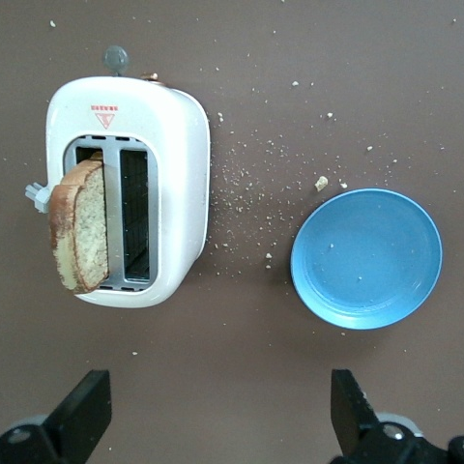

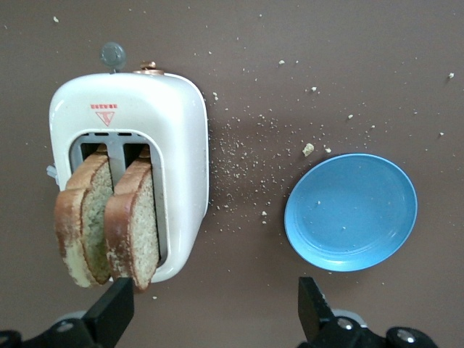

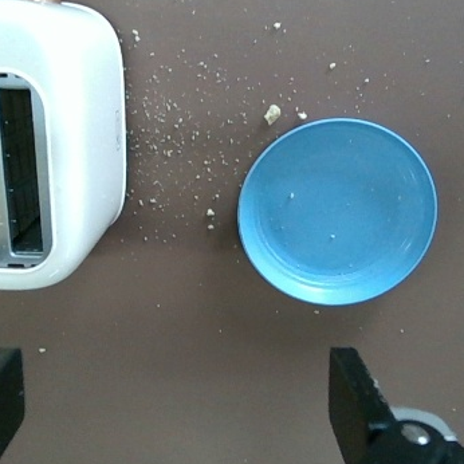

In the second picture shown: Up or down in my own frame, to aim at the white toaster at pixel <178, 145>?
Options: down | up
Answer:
up
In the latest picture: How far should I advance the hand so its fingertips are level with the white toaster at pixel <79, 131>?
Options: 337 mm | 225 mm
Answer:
225 mm
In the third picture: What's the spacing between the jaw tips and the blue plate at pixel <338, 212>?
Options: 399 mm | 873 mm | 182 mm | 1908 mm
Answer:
399 mm
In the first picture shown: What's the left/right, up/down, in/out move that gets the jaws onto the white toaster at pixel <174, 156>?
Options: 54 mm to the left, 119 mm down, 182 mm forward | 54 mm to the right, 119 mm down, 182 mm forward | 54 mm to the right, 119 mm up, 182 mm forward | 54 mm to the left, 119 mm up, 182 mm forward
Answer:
54 mm to the left, 119 mm up, 182 mm forward
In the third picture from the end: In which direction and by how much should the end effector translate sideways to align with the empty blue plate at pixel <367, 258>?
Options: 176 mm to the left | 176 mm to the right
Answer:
176 mm to the right
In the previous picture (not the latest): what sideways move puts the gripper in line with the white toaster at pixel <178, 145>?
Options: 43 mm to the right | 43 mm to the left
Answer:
43 mm to the left
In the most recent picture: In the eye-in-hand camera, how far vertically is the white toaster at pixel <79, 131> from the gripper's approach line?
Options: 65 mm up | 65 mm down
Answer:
65 mm up
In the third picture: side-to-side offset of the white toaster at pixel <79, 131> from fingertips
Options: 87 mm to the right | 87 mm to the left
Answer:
87 mm to the left
